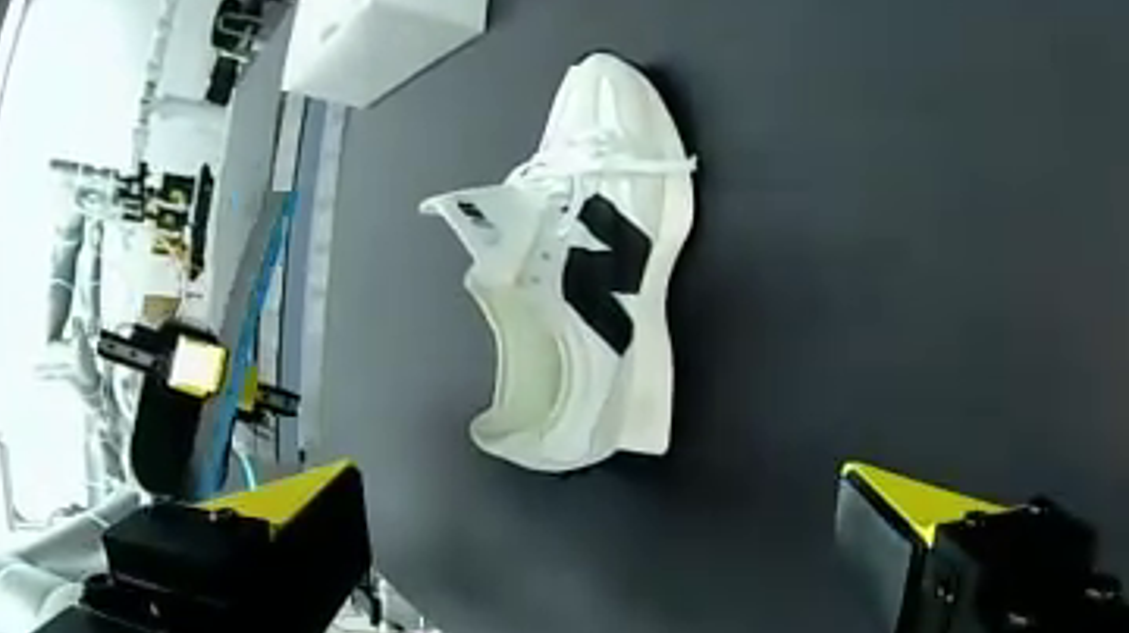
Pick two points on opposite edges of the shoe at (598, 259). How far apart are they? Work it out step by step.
Actual size ≈ 14.5 cm
Endpoints: (468, 288), (685, 240)
Size in the image = √((685 - 468)² + (288 - 240)²) = 222 px
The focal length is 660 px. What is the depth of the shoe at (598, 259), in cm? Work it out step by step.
Depth = focal length × actual size / size in the image = 660 × 14.5 / 222 = 43.1 cm
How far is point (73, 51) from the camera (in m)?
3.444
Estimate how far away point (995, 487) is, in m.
0.261
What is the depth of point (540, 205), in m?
0.411
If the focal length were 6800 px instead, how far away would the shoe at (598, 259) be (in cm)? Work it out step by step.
Depth = focal length × actual size / size in the image = 6800 × 14.5 / 222 = 444.1 cm
